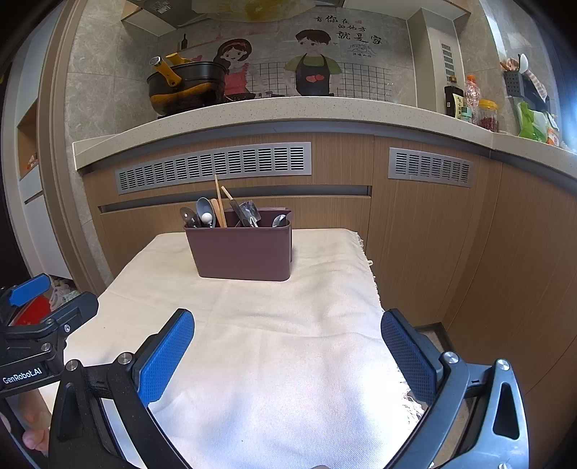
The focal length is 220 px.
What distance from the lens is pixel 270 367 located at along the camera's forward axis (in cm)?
23.4

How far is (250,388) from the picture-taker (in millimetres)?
209

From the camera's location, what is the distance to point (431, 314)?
2.314 ft

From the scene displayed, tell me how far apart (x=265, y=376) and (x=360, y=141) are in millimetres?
499

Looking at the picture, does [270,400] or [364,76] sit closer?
[270,400]

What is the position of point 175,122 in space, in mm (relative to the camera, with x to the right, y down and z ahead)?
(-271, -296, 429)

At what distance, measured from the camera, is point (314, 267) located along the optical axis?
1.348 feet

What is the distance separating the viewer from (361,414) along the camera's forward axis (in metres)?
0.17

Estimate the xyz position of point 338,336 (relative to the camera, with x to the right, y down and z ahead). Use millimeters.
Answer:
(66, 118, 263)

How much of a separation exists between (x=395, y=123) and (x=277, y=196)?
0.34 meters

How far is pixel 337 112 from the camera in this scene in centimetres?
41.2

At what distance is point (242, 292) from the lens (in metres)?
0.36

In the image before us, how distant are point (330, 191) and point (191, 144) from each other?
36.8 centimetres

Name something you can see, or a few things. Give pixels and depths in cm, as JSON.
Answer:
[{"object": "pale counter", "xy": [289, 112], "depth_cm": 41.9}]

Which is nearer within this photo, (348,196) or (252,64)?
(348,196)

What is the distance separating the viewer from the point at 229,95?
2.857 feet

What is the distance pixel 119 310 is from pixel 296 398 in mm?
339

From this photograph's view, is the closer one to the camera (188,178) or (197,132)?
(197,132)
